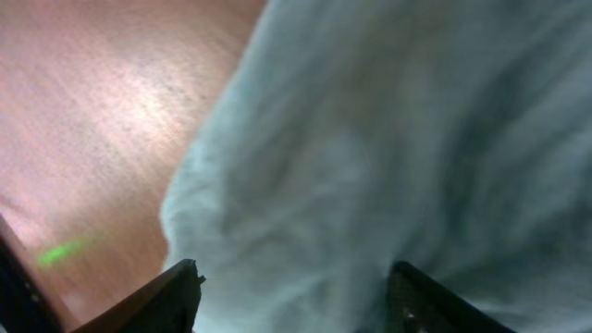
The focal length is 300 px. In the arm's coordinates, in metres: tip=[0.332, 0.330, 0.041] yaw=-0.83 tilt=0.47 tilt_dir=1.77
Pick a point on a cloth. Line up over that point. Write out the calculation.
Cloth: at (391, 147)
Where the gripper would land: (331, 228)
Offset right in the picture ≈ 0.022 m
Offset up in the picture ≈ 0.036 m
Picture right, in the arm's axes = (cos(yaw), sin(yaw)) = (cos(-0.83), sin(-0.83)) = (0.675, -0.738)
Picture up, in the arm's axes = (-sin(yaw), cos(yaw)) = (0.738, 0.675)
Move = offset right × picture right + offset up × picture up = 0.022 × (0.675, -0.738) + 0.036 × (0.738, 0.675) = (0.041, 0.008) m
Goal = tip + move = (0.332, 0.330) + (0.041, 0.008) = (0.373, 0.338) m
Distance to move = √(0.041² + 0.008²) = 0.042 m
Already lined up (within 0.02 m)? 0.042 ≥ 0.02, so no
